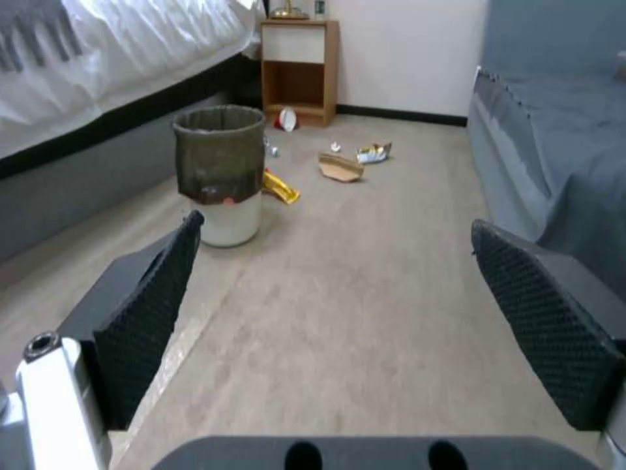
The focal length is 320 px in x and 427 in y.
How far is the point at 102,134 from where the picture was taken? A rough figure will do. Tell me briefly.
The point at 102,134 sits 988 mm from the camera.
How much distance separates the camera from the point at 396,191? A rough figure will do. Answer in a sentence.
The point at 396,191 appears at a camera distance of 1210 mm.
Would the point at 214,222 be farther from the viewpoint than the point at 271,162?
No.
Relative to the camera, is the point at 591,109 nearer than the point at 214,46?
Yes.
Checking: how far is the point at 526,94 from my camera right now? A rough figure will do. Tell me briefly.
The point at 526,94 sits 958 mm from the camera.
Q: distance between the point at 591,109 and the point at 271,162? A rough figure will do. Answer in a sentence.
The distance of the point at 591,109 from the point at 271,162 is about 1087 mm.
I want to know how far the point at 396,191 is from the point at 526,94. A rough figure will do. Answer in a sentence.
The distance from the point at 396,191 to the point at 526,94 is 462 mm.
